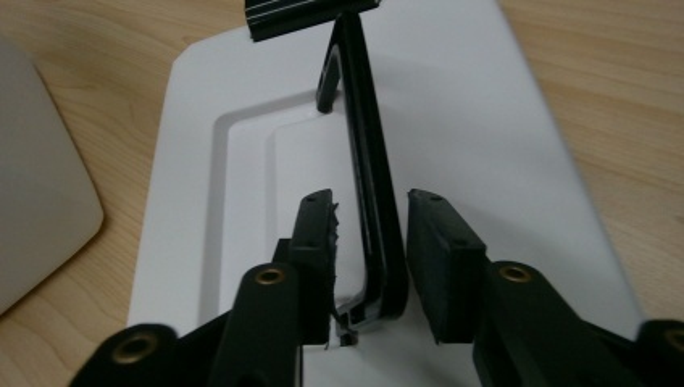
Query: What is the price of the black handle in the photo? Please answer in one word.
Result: Unknown
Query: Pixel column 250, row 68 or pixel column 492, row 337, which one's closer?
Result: pixel column 492, row 337
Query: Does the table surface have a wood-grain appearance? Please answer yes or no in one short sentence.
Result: Yes, the table surface has a wood-grain appearance.
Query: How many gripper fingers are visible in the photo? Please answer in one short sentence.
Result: There are two gripper fingers visible.
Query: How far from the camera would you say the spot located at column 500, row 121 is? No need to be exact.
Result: roughly 141 millimeters
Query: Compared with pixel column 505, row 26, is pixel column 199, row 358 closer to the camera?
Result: yes
